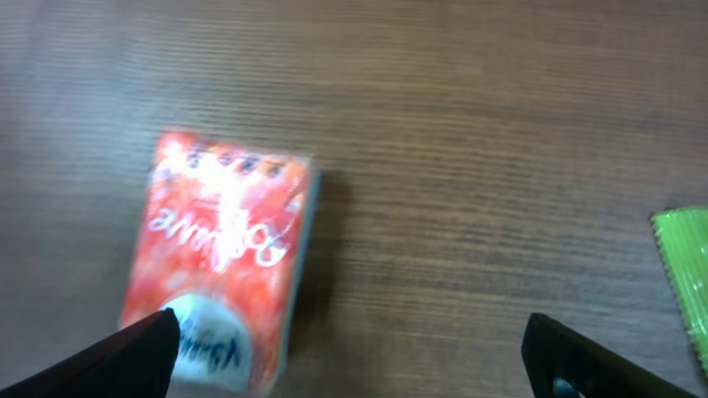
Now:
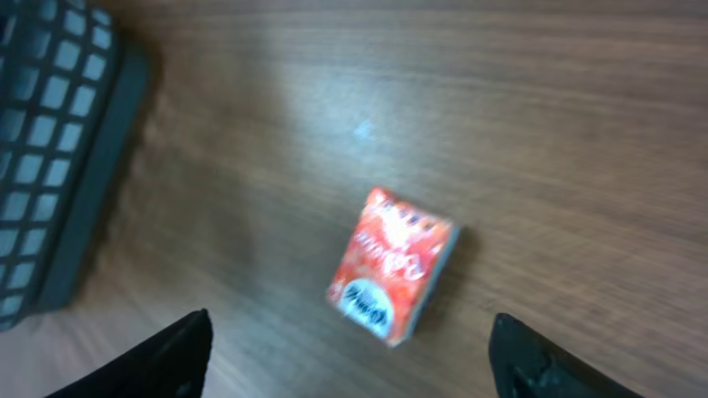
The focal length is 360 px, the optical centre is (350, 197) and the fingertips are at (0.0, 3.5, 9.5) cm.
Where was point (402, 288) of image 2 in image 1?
[256, 284]
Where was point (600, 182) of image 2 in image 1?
[469, 78]
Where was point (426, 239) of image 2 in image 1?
[277, 189]
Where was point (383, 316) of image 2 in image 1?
[234, 349]
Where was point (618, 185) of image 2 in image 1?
[487, 77]
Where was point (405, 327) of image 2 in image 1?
[277, 353]
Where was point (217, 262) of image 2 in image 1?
out of view
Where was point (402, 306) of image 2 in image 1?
[263, 318]
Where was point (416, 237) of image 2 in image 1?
[259, 190]
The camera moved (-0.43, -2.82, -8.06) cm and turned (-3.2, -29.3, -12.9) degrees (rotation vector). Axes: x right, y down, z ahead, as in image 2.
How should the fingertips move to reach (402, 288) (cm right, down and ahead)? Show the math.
Match in image 1: (256, 284)
Lens distortion: small
With the camera's turn undone = (256, 284) rotated by (3.2, 29.3, 12.9) degrees = (428, 260)
Disparity in y = 260 − 288 = -28 px
Pixels from centre = 260 − 197 = 63 px
Depth = (focal length × move down − pixels from centre × move ahead) ÷ disparity = (360 × (-2.82) − 63 × (-8.06)) ÷ (-28) = (-1015.2 − (-507.78)) ÷ (-28) = -507.42 ÷ (-28) = 18.1 cm
Right of the camera = (x − centre x) × depth ÷ focal length = (402 − 350) × 18.1 ÷ 360 = 2.6 cm
Down from the camera = (y − centre y) × depth ÷ focal length = (288 − 197) × 18.1 ÷ 360 = 4.6 cm
From the fingertips = (right, down, depth) − fingertips = (2.6, 4.6, 18.1) − (0.0, 3.5, 9.5) = (2.6, 1.1, 8.6) cm
Is that point where the fingertips would close? no
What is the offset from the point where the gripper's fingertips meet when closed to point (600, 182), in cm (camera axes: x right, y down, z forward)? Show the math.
Match in image 1: (469, 78)
Lens distortion: small
With the camera's turn undone = (469, 78) rotated by (3.2, 29.3, 12.9) degrees = (795, 67)
Disparity in x = 795 − 600 = 195 px
Pixels from centre = 795 − 350 = 445 px
Depth = (focal length × move right − pixels from centre × move ahead) ÷ disparity = (360 × (-0.43) − 445 × (-8.06)) ÷ 195 = (-154.8 − (-3586.7)) ÷ 195 = 3431.9 ÷ 195 = 17.6 cm
Right of the camera = (x − centre x) × depth ÷ focal length = (600 − 350) × 17.6 ÷ 360 = 12.2 cm
Down from the camera = (y − centre y) × depth ÷ focal length = (182 − 197) × 17.6 ÷ 360 = -0.7 cm
From the fingertips = (right, down, depth) − fingertips = (12.2, -0.7, 17.6) − (0.0, 3.5, 9.5) = (12.2, -4.2, 8.1) cm
Is that point where the fingertips would close? no
